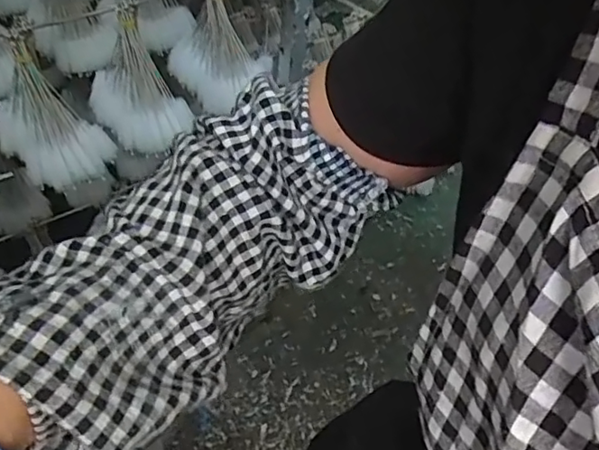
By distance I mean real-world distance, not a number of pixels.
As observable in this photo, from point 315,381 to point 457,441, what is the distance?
0.968m

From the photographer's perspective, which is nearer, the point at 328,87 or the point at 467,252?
the point at 467,252

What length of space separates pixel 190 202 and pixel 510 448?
0.181 meters

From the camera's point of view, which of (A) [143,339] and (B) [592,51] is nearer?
(B) [592,51]

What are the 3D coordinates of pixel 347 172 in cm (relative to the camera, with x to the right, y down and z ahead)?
(2.8, -3.0, 33.7)

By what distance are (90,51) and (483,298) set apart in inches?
35.02

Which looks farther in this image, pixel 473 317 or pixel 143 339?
pixel 143 339

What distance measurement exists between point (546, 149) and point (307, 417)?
102.0 centimetres

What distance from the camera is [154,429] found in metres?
0.259

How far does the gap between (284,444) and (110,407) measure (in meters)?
0.925

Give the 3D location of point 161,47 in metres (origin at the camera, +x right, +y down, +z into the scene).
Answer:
(-0.238, -0.306, 1.003)

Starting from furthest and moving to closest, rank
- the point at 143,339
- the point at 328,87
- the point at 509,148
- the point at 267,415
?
1. the point at 267,415
2. the point at 328,87
3. the point at 143,339
4. the point at 509,148

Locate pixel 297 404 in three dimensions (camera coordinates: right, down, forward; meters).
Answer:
(-0.005, 0.355, 1.168)

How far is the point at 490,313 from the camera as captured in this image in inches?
9.13

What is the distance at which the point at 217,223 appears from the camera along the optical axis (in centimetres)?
31.7

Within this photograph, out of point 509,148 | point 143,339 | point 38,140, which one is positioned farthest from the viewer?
point 38,140

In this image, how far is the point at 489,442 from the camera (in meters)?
0.246

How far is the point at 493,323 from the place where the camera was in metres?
0.229

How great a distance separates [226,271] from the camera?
320 mm

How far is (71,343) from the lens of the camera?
242mm

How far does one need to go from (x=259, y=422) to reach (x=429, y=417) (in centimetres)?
90.6

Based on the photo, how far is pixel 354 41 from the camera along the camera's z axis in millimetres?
331

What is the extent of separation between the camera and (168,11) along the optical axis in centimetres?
101.1
